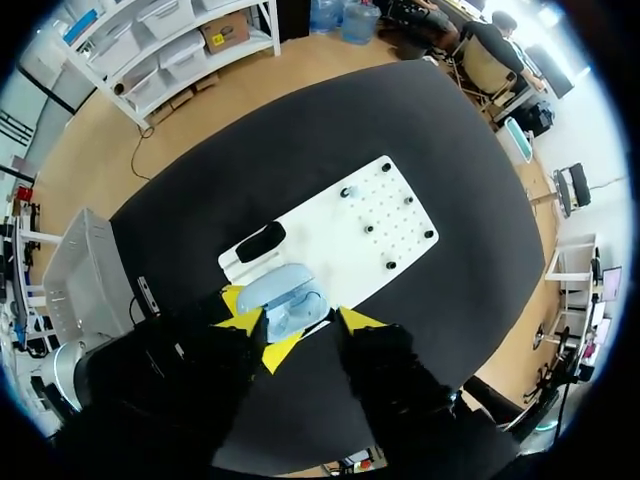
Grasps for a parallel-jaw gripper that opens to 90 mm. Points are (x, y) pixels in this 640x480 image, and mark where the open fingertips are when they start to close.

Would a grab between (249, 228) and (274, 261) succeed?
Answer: Yes

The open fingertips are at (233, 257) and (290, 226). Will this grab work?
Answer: Yes

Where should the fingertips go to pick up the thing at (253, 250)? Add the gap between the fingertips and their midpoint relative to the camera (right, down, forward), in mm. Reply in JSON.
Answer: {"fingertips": [[252, 228], [273, 260]], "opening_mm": 50, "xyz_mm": [-58, 14, 271]}

